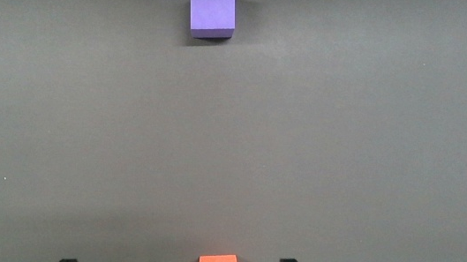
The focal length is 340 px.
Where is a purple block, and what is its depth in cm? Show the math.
Position in the image: (213, 1)
Edge pixels: (191, 11), (234, 11)
Size in the image = 234 − 191 = 43 px
Actual size ≈ 6.0 cm
Distance = focal length × actual size / size in the image = 340 × 6.0 / 43 = 47.4 cm
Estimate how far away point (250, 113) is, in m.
0.542
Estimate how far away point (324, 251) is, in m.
0.563
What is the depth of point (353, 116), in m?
0.536
